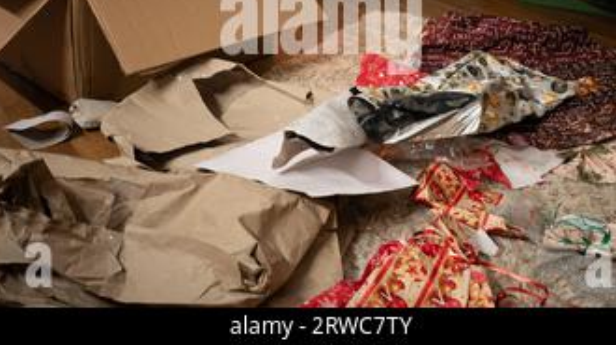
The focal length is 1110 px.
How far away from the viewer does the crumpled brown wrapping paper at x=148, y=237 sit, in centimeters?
Looks like 184.6 centimeters.
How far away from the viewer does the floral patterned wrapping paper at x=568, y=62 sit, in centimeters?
Looks like 274.9 centimeters.
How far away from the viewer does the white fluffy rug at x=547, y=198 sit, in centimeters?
Looks like 211.6 centimeters.
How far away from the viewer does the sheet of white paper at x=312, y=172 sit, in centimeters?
Looks like 201.0 centimeters.
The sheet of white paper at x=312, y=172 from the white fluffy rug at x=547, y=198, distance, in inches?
18.3 inches or so.
